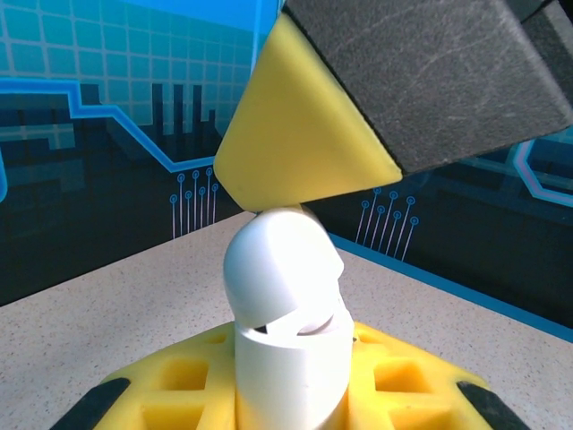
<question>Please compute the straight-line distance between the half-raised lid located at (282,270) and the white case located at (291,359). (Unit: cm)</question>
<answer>1.3</answer>
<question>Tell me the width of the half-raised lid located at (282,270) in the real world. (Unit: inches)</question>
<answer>0.8</answer>
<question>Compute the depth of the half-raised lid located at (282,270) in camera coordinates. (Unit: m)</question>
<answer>0.054</answer>
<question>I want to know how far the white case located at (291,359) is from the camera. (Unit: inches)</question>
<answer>2.0</answer>
